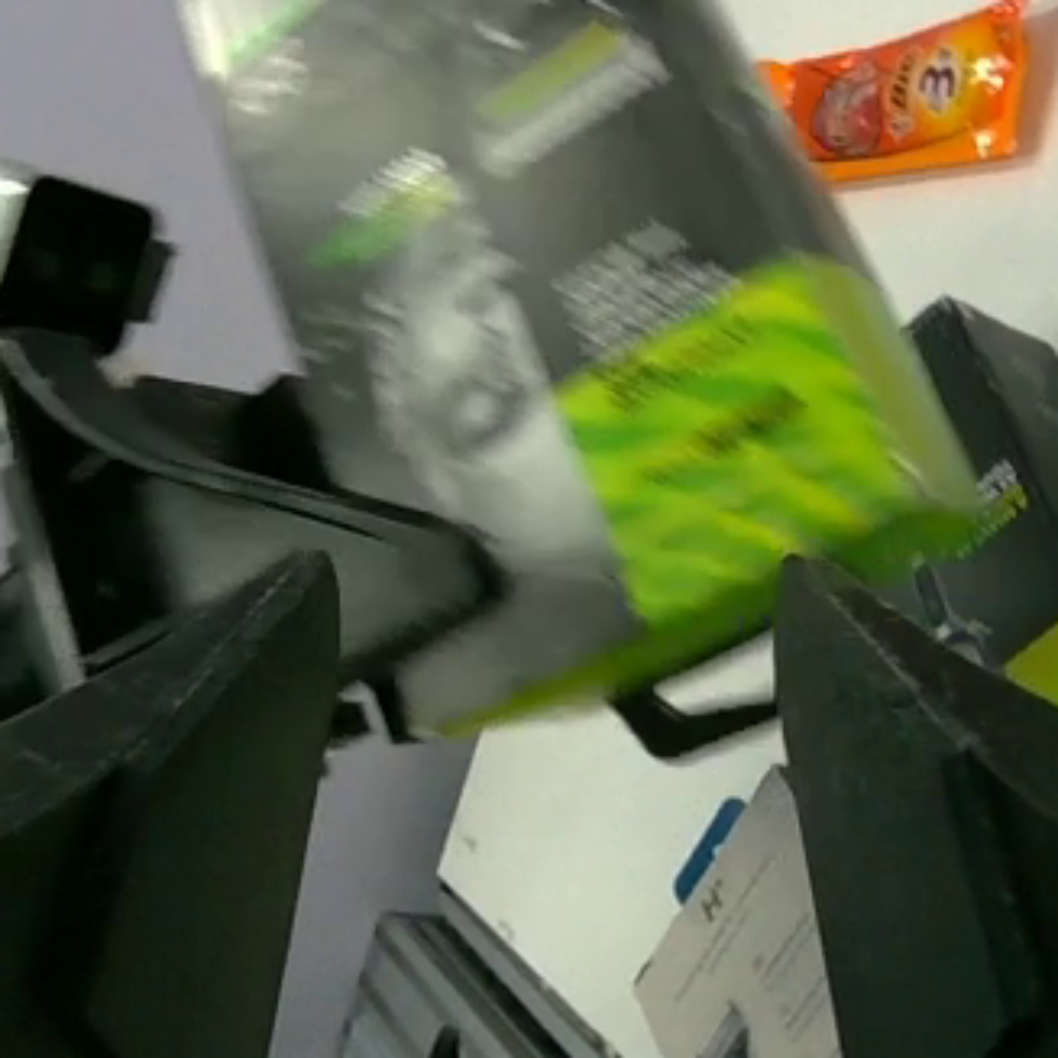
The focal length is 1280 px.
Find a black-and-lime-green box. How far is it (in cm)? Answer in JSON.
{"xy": [596, 334], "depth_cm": 21.5}
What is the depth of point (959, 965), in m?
0.075
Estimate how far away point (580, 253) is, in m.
0.219
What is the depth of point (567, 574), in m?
0.213
